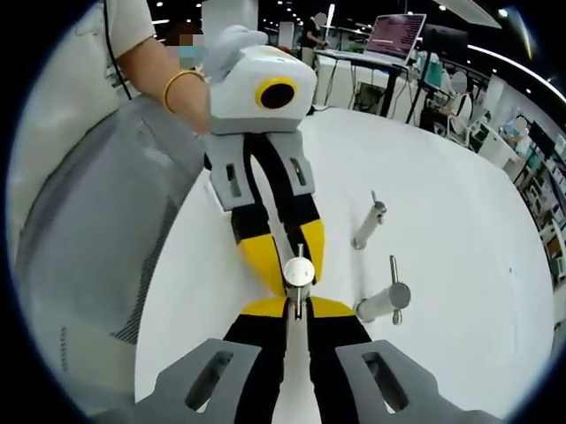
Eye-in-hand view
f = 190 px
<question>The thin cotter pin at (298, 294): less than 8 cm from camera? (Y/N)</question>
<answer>N</answer>
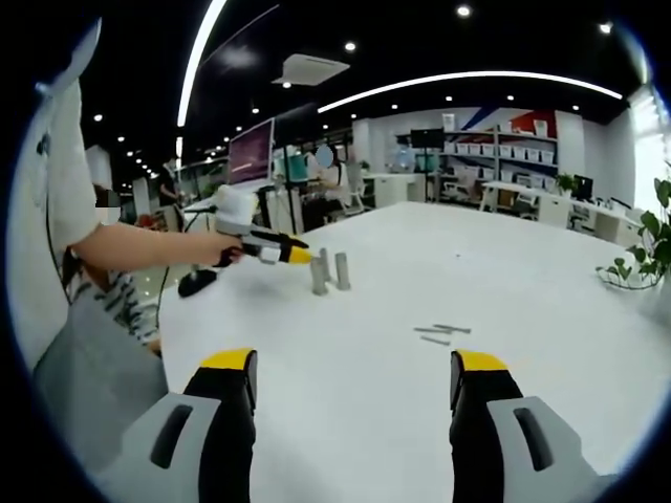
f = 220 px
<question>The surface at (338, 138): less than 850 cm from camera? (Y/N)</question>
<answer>Y</answer>
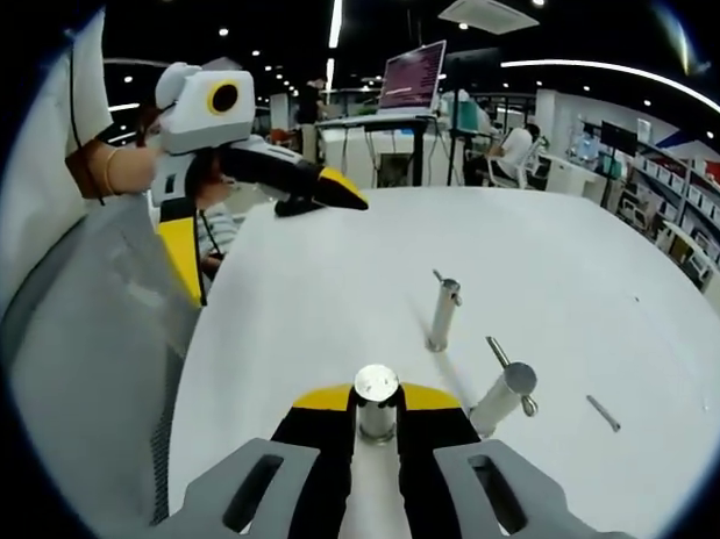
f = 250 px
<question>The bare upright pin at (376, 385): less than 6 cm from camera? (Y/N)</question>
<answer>N</answer>
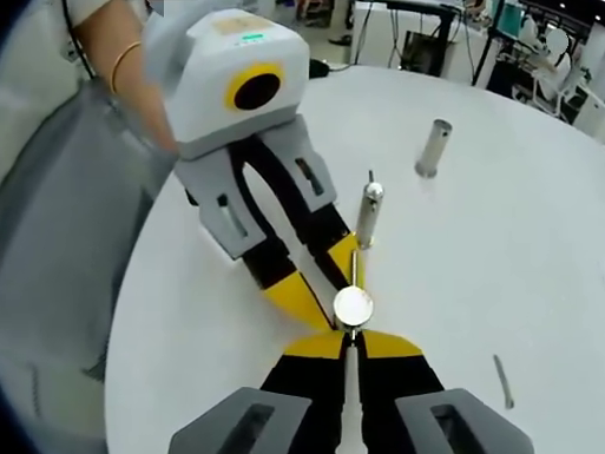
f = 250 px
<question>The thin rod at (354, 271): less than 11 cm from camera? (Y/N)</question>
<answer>N</answer>
